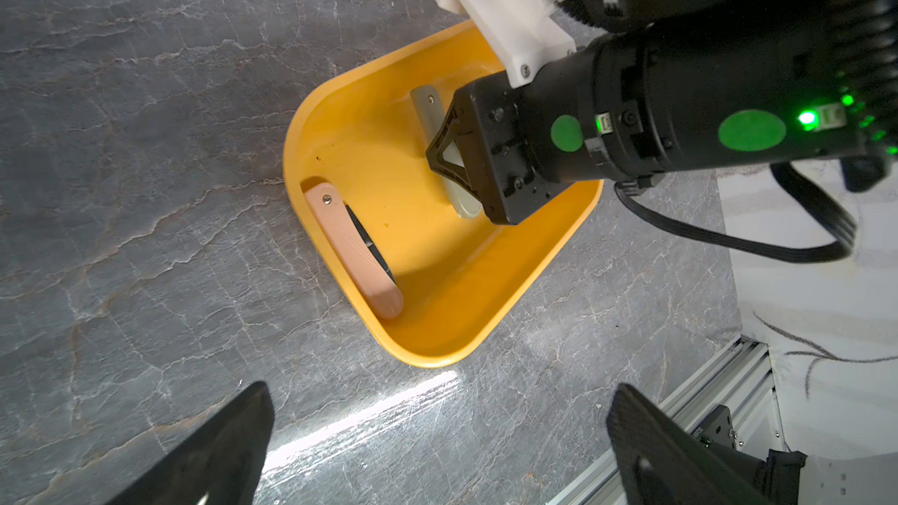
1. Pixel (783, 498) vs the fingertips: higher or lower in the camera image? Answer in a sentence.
Pixel (783, 498) is lower in the camera image.
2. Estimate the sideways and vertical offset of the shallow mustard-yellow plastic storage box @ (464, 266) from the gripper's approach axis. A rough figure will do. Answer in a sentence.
Move 24 mm to the right and 81 mm down.
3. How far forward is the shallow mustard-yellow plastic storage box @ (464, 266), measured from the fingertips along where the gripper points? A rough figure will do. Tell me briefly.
Roughly 169 mm.
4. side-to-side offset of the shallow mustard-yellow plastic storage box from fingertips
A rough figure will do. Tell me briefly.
Around 24 mm to the right.
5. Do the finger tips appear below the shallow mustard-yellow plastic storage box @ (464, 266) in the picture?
Yes.
